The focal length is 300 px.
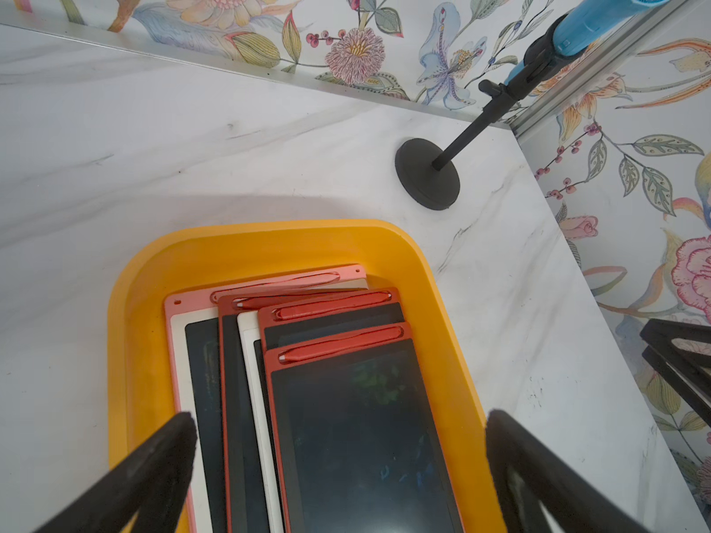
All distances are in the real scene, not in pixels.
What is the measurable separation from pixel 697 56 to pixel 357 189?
60.0cm

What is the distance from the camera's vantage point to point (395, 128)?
45.6 centimetres

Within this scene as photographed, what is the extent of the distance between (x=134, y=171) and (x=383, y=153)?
0.298 metres

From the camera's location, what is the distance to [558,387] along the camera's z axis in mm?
429

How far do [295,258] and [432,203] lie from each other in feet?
0.771

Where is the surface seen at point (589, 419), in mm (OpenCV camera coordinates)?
(325, 200, 435)

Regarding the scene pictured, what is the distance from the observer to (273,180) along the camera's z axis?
32.2cm

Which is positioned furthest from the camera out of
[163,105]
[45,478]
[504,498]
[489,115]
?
[489,115]

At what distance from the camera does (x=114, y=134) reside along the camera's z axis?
260mm

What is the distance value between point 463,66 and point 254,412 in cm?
57.3

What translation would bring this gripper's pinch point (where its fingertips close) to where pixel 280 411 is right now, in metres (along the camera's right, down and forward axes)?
(-0.049, 0.047, 0.114)

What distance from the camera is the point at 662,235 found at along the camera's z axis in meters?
0.547

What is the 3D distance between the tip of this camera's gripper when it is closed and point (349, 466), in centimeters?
15.7

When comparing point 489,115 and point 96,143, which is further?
point 489,115

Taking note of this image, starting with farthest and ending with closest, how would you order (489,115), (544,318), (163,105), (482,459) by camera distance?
(544,318) > (489,115) > (163,105) > (482,459)

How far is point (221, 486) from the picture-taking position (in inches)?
7.67

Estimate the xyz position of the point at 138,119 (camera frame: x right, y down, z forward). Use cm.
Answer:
(-20.8, -13.2, 27.4)

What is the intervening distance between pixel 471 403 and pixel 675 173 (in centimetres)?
58.0

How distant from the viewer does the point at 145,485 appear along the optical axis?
2.78 inches

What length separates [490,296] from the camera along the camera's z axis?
42.8cm

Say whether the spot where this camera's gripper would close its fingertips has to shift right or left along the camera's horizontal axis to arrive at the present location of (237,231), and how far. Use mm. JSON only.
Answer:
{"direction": "left", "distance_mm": 80}

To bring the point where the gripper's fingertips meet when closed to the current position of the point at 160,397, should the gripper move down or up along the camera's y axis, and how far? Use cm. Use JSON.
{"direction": "down", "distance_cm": 3.6}

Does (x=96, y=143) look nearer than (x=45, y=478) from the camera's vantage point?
No

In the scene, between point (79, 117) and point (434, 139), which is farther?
point (434, 139)

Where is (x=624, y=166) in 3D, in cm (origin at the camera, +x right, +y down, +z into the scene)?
(50.5, -17.7, 58.0)

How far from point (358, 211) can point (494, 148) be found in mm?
379

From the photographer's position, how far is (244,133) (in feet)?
1.071
